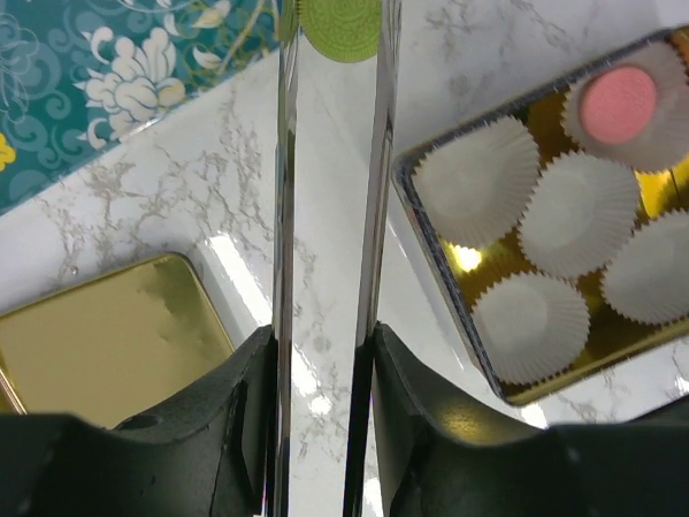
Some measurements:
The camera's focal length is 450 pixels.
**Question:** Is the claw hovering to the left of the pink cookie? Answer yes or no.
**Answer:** Yes

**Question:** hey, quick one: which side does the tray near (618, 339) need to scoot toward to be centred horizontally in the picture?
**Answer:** left

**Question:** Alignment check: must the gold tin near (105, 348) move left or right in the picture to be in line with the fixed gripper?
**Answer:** right

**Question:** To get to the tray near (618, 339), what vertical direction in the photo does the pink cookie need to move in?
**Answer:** down

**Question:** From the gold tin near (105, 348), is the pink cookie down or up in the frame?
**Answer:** up

